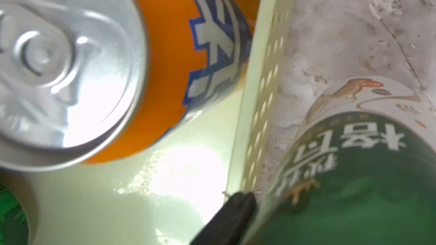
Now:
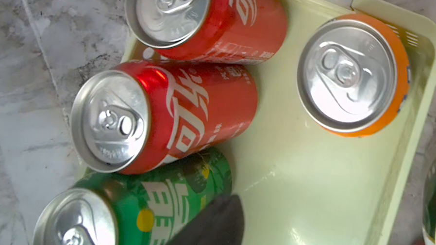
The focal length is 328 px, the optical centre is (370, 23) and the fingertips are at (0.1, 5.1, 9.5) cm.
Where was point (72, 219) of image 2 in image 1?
out of view
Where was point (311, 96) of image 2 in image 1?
out of view
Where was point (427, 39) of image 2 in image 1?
out of view
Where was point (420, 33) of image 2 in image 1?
out of view
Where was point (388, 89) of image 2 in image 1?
[136, 67]
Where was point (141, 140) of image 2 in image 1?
out of view
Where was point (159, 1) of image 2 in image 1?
out of view
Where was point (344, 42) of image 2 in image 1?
out of view
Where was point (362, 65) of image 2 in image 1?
[71, 30]
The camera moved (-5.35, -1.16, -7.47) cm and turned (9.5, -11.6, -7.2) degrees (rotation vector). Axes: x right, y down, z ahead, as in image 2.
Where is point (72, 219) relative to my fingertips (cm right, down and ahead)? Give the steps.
Same point in image 1: out of view, so can't triangulate
Depth ≈ 18.8 cm
Right of the camera ≈ -17.2 cm
Down from the camera ≈ 10.5 cm
Offset = (right, down, depth) − fingertips = (-17.2, 10.5, 18.8) − (0.1, 5.1, 9.5) = (-17.3, 5.4, 9.3) cm
Between the fingers? no
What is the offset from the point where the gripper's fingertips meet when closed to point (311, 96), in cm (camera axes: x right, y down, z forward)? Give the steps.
Same point in image 1: out of view, so can't triangulate
Depth ≈ 17.5 cm
Right of the camera ≈ -3.2 cm
Down from the camera ≈ 3.6 cm
Offset = (right, down, depth) − fingertips = (-3.2, 3.6, 17.5) − (0.1, 5.1, 9.5) = (-3.3, -1.5, 8.0) cm
Between the fingers? no
